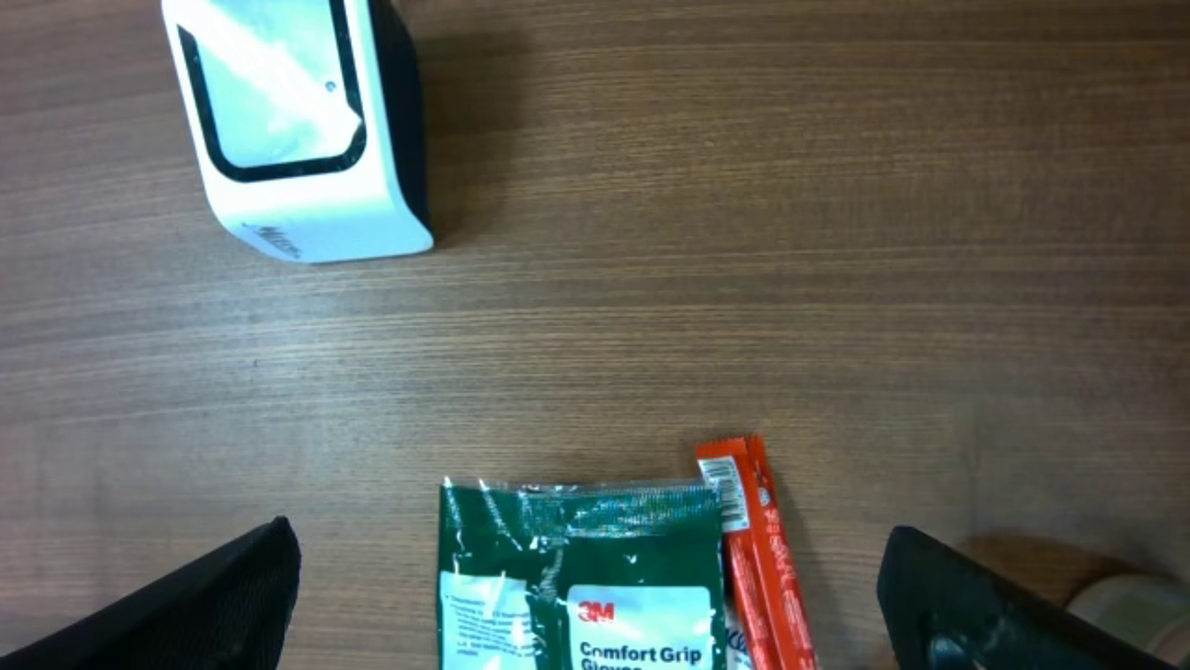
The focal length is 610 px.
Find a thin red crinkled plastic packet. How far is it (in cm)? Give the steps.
Pixel: (733, 462)
Edge pixels: (729, 565), (788, 549)
Apparent span = √((788 − 729)² + (565 − 549)²) = 61 px
Physical span ≈ 2.7 cm
Distance = focal length × physical span / apparent span = 610 × 2.7 / 61 = 27.0 cm
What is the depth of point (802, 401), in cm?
27.9
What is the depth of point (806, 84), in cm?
29.1
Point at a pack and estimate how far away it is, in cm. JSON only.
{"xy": [581, 566], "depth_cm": 26.0}
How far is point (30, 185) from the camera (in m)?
0.347
